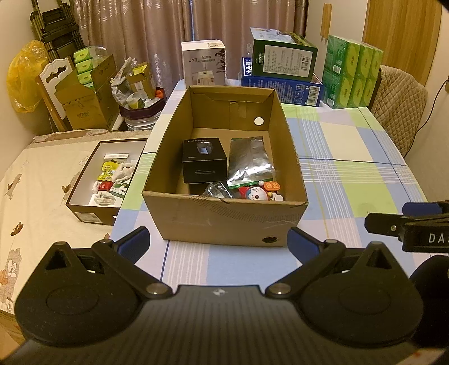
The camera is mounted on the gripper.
Viewed in portrait after an anticlockwise quarter-turn, does the blue box seen at [292, 91] lie toward the top or bottom?

Top

In a 1x2 grid whose cells are indexed by decreasing x, which cell contains the blue box seen at [292, 91], column 1 or column 0?

Column 0

